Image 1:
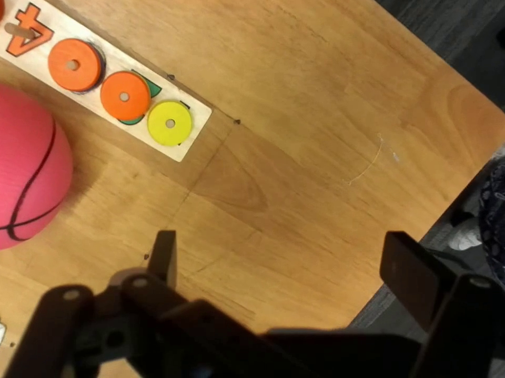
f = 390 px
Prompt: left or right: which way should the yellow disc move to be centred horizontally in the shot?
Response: Right.

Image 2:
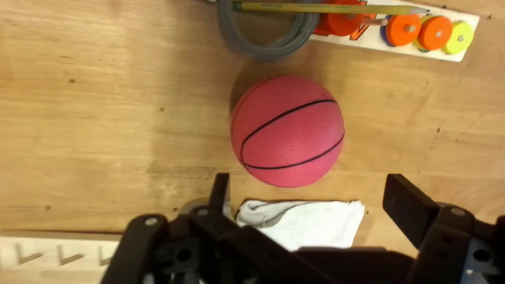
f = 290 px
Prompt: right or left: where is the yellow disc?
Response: Right.

